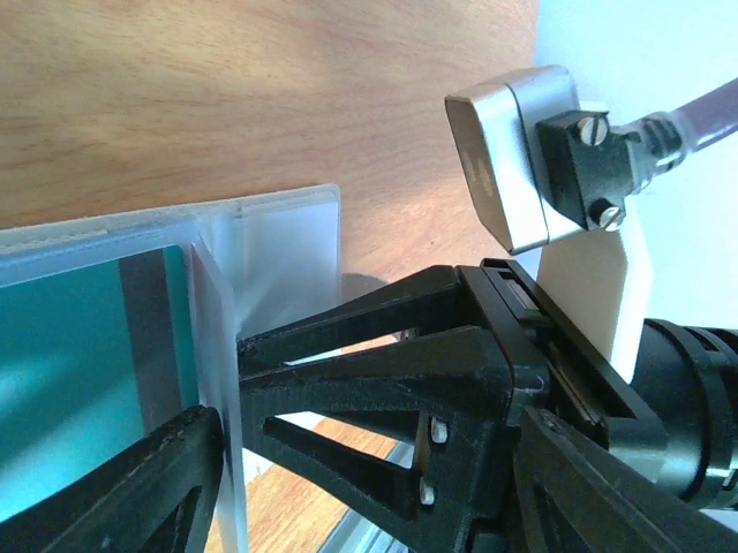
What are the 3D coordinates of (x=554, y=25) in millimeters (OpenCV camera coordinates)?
(227, -297, 537)

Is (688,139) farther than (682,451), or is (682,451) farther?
(682,451)

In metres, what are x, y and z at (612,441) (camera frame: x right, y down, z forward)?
(0.048, 0.033, 0.087)

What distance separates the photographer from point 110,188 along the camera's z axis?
0.107 m

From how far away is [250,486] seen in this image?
0.570 ft

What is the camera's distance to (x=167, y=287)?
121mm

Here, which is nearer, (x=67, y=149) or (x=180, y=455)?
(x=180, y=455)

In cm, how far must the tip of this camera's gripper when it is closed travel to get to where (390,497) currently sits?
4.4

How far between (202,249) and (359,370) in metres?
0.056

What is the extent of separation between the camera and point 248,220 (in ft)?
0.483

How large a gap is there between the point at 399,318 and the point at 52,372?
93 mm

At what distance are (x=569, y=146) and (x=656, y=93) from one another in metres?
0.543

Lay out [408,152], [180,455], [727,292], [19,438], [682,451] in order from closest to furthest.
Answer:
[180,455] → [19,438] → [682,451] → [408,152] → [727,292]

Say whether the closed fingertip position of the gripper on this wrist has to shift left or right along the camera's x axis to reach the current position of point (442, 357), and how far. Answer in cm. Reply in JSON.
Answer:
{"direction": "right", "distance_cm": 1.8}

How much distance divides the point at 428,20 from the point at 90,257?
226mm

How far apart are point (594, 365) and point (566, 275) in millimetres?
33

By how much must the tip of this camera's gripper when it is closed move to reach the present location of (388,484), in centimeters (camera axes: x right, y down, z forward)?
(0.6, 2.7, 3.5)

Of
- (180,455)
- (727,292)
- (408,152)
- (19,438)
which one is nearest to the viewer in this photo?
(180,455)

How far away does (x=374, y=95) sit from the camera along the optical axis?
211 mm

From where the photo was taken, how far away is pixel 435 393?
4.14 inches

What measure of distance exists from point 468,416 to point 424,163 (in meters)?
0.202

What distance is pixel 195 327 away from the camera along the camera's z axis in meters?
0.130

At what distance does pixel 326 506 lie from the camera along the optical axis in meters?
0.233

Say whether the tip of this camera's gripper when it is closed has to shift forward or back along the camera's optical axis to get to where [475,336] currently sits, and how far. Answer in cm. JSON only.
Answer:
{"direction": "forward", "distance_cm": 1.9}

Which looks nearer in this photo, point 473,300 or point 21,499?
point 21,499

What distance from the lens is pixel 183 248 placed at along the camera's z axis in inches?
4.90

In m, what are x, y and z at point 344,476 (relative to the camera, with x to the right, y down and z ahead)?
(-0.006, 0.057, 0.127)
